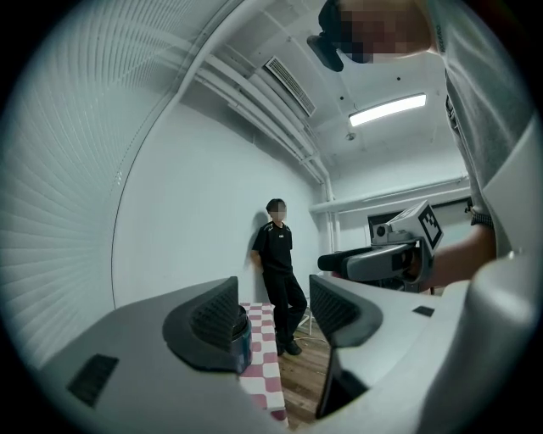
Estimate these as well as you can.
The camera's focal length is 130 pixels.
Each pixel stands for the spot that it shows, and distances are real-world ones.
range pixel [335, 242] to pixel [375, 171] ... 1.72 metres.
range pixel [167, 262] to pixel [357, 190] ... 3.12 metres.
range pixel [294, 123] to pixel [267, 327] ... 2.08 metres.
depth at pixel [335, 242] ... 2.46 metres.
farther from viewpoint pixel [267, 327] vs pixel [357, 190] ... Pixel [357, 190].
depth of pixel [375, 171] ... 2.16 metres.
